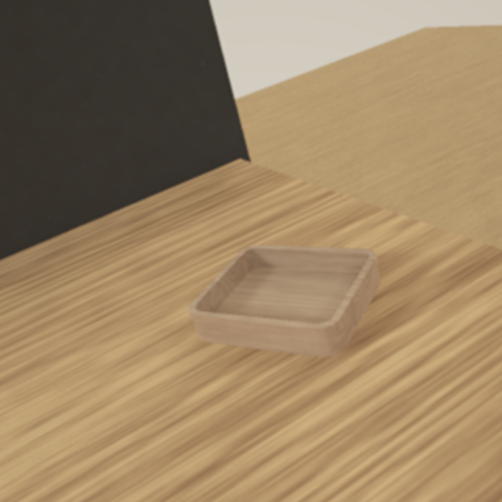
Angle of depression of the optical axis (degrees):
26
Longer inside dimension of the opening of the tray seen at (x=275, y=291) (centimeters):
8.7
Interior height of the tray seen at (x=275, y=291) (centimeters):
1.5
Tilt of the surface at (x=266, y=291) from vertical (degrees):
90
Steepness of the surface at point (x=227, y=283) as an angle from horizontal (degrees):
88
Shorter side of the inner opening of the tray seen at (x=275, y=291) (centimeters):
7.3
